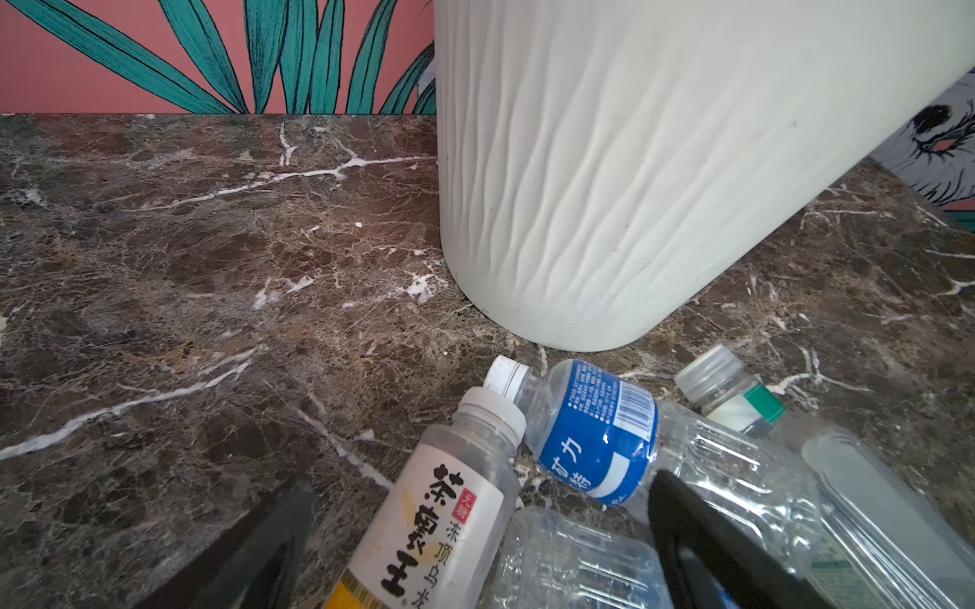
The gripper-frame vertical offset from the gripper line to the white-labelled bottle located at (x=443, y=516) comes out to 5.6 cm down.
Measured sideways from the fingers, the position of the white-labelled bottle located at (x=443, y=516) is 1.3 cm left.
